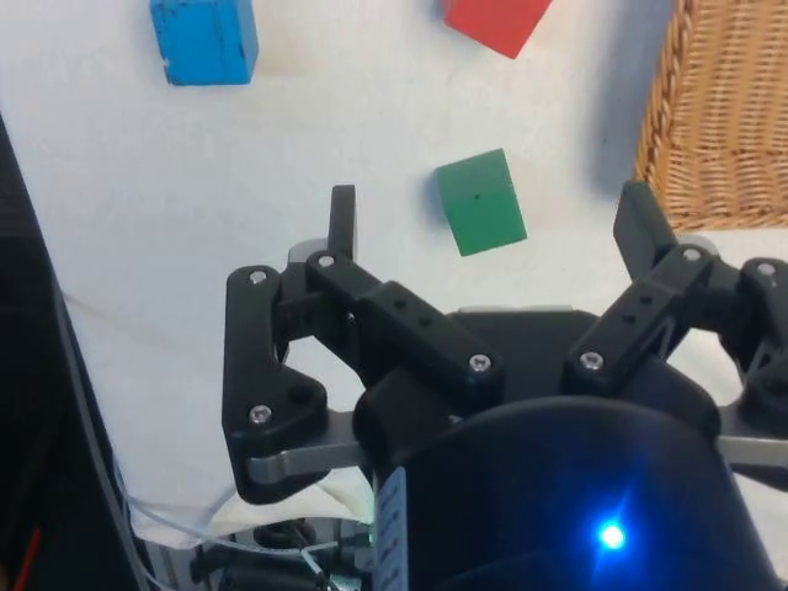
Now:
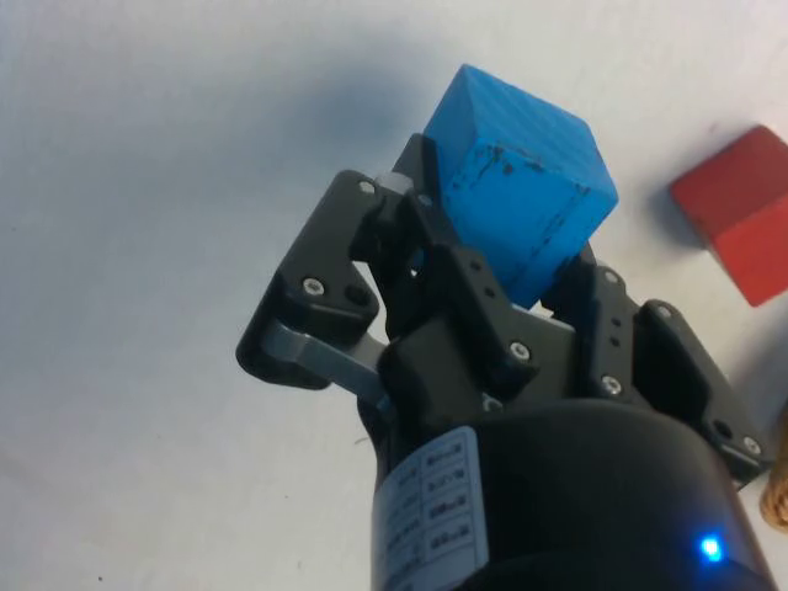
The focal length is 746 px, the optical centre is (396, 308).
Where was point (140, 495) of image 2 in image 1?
[221, 338]
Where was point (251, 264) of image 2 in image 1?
[198, 153]
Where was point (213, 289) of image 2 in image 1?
[186, 179]
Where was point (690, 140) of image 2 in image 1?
out of view
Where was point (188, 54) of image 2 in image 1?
[91, 31]
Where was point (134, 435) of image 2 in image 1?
[194, 295]
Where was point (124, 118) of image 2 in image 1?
[79, 85]
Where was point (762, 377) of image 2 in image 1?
[618, 113]
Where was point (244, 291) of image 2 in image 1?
[204, 173]
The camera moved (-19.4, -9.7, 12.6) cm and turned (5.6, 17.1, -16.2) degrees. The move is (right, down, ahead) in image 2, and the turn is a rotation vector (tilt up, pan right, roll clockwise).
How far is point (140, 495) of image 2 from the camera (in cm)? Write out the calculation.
Match in image 1: (221, 338)
Lens distortion: small
Corrected for the turn = (221, 338) rotated by (-5.6, -17.1, 16.2) degrees = (-52, 328)
Shift in x = -52 - 140 = -192 px
Pixels from centre = -52 - 396 = -448 px
Depth = (focal length × move right - pixels from centre × move ahead) / shift = (746 × (-19.4) - (-448) × 12.6) / (-192) = (-14472.4 - (-5644.8)) / (-192) = -8827.6 / (-192) = 46.0 cm
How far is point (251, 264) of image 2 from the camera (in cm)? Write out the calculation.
Match in image 1: (198, 153)
Lens distortion: small
Corrected for the turn = (198, 153) rotated by (-5.6, -17.1, 16.2) degrees = (-9, 125)
Shift in x = -9 - 251 = -260 px
Pixels from centre = -9 - 396 = -405 px
Depth = (focal length × move right - pixels from centre × move ahead) / shift = (746 × (-19.4) - (-405) × 12.6) / (-260) = (-14472.4 - (-5103)) / (-260) = -9369.4 / (-260) = 36.0 cm
